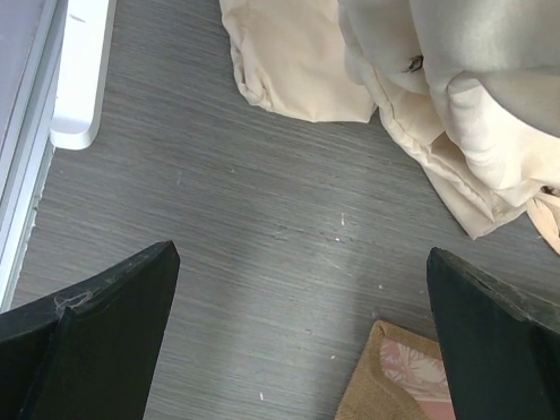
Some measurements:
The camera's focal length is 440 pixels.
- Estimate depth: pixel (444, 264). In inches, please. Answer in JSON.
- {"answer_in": 5.1}
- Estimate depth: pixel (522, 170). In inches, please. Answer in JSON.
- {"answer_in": 10.0}
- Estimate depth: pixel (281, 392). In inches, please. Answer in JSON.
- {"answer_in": 15.0}
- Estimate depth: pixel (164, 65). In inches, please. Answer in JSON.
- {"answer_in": 14.4}
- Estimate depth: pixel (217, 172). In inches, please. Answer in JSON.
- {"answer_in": 14.6}
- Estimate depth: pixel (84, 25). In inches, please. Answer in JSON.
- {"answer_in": 13.6}
